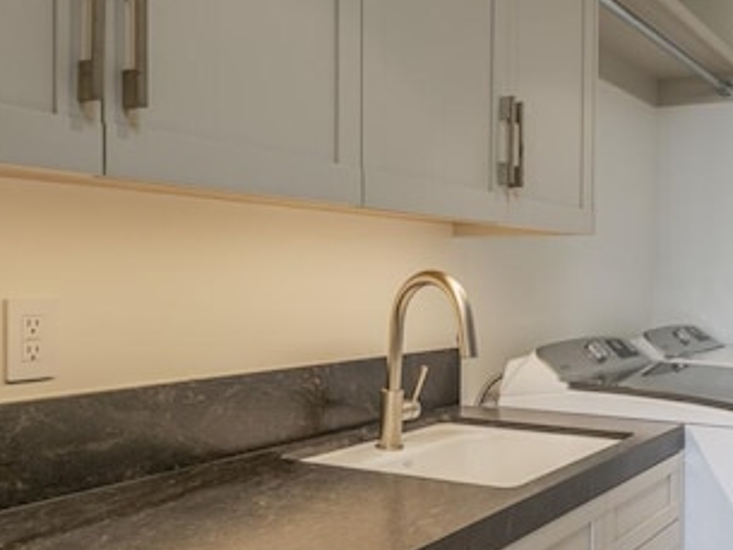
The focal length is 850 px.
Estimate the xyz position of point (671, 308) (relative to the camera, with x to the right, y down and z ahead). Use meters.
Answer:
(1.28, 0.14, 3.43)

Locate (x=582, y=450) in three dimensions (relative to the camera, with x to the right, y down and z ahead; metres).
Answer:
(0.46, 0.37, 1.76)

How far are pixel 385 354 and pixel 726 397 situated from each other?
2.74 ft

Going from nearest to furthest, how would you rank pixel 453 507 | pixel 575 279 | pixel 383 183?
1. pixel 453 507
2. pixel 383 183
3. pixel 575 279

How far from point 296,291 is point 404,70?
53 centimetres

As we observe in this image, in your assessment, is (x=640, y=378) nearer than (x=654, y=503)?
No

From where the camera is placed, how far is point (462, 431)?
1935 millimetres

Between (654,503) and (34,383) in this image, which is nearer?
(34,383)

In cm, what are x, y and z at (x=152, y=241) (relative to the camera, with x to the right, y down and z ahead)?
(-35, -6, 153)

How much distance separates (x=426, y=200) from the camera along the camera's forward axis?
1.56m

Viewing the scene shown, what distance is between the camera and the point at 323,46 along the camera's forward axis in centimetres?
135

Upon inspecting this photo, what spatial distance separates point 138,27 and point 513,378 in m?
1.47

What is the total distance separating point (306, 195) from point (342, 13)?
303 millimetres

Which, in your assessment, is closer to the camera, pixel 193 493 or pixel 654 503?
pixel 193 493

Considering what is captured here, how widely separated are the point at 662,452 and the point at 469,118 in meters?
0.84

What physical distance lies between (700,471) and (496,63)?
3.49ft

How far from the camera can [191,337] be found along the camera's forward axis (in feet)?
5.23

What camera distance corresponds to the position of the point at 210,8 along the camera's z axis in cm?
118

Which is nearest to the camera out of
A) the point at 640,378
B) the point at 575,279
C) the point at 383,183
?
the point at 383,183

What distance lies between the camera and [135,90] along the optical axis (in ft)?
3.52

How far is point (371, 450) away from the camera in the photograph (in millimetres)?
1735

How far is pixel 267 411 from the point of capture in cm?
169

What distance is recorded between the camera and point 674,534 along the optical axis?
1893 millimetres
